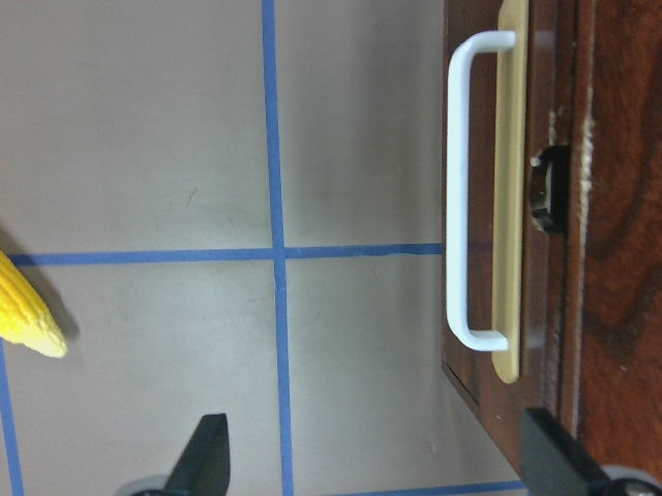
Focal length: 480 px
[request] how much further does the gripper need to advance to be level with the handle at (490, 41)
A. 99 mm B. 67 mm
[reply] A
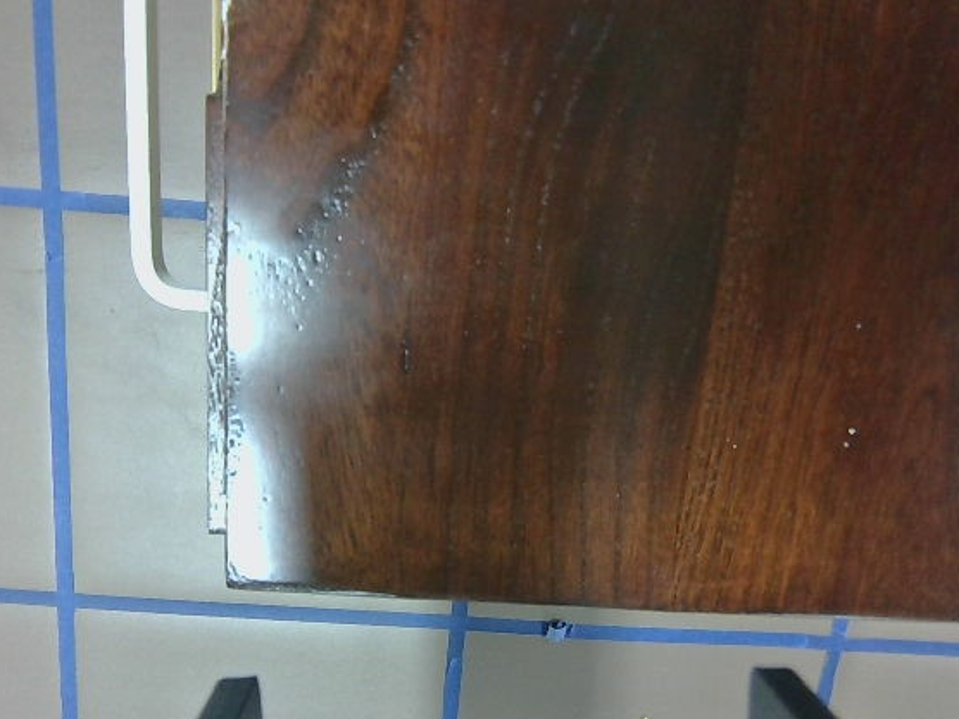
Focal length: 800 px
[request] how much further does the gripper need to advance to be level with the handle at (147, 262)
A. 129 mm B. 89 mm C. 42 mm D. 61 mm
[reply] A
